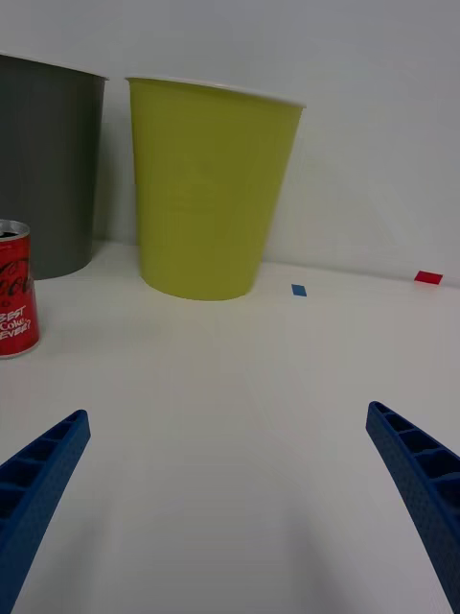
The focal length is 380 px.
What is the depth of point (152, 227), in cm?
43.5
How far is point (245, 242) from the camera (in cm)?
44.4
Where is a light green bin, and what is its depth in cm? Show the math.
Pixel: (208, 187)
Edge pixels: (186, 298), (216, 86)
Apparent span = sqrt((216 - 186)**2 + (298 - 86)**2) = 214 px
Physical span ~ 22.8 cm
Distance = focal length * physical span / apparent span = 380 * 22.8 / 214 = 40.5 cm
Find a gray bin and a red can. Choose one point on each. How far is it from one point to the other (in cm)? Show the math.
Gray bin: at (46, 164), depth ~ 39.6 cm
Red can: at (16, 289), depth ~ 29.1 cm
Gap in the image plane ~ 14.1 cm
Depth gap = 39.6 - 29.1 = 10.5 cm
Total distance = sqrt(gap in the image plane**2 + depth gap**2) = sqrt(14.1**2 + 10.5**2) = 17.6 cm
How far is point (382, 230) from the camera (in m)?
0.602
